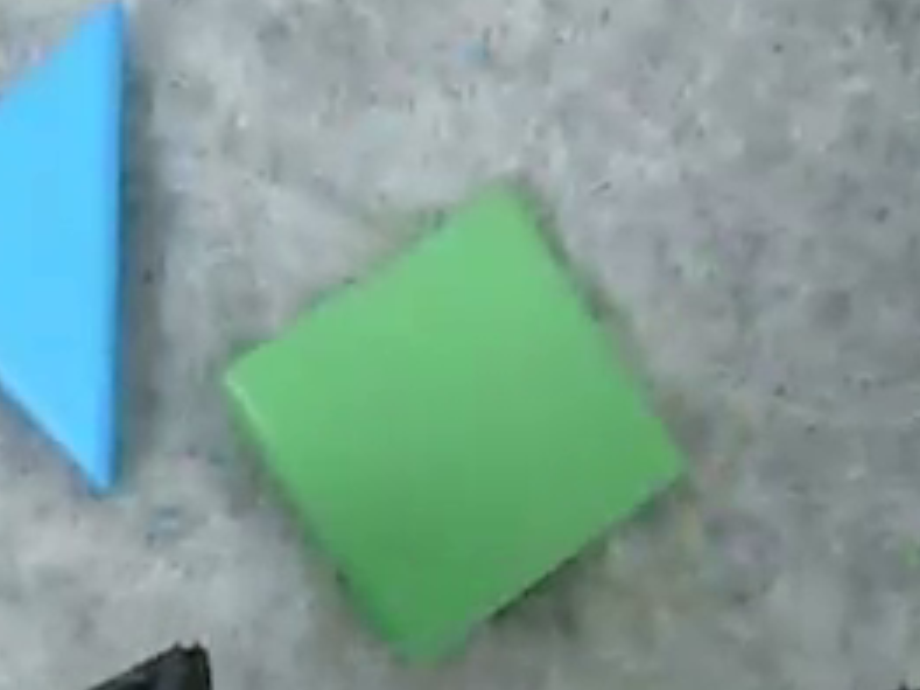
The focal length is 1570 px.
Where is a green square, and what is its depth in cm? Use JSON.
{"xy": [456, 418], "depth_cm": 15.7}
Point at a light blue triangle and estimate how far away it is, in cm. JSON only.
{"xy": [36, 260], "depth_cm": 15.2}
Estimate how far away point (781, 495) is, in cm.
17.2
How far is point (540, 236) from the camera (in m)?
0.16
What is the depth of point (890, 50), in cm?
17.3
